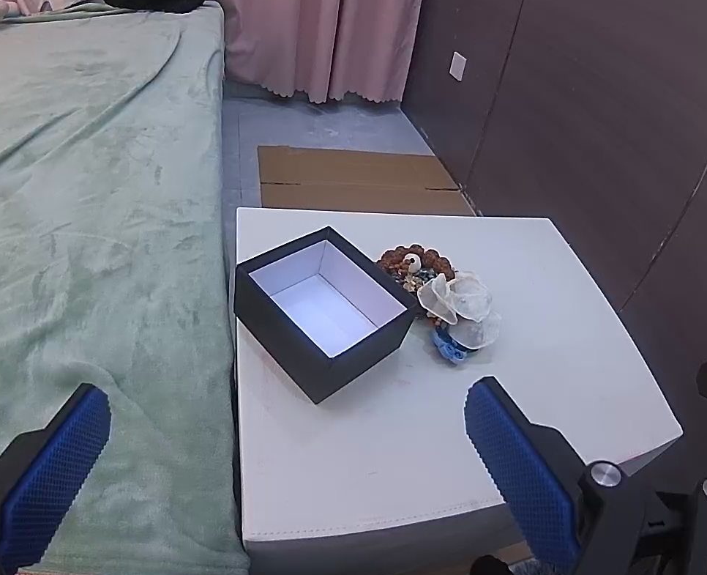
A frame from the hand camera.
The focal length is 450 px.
Query: So how far away from us is the surface at [252, 426] in this picture, in metres?
Result: Approx. 0.327 metres
Query: Compared with the surface at [583, 203], is the surface at [472, 101] farther from the camera?
Result: Yes
Query: I'd like the distance from the camera to the surface at [465, 36]. Answer in metres.
Result: Approx. 1.390 metres
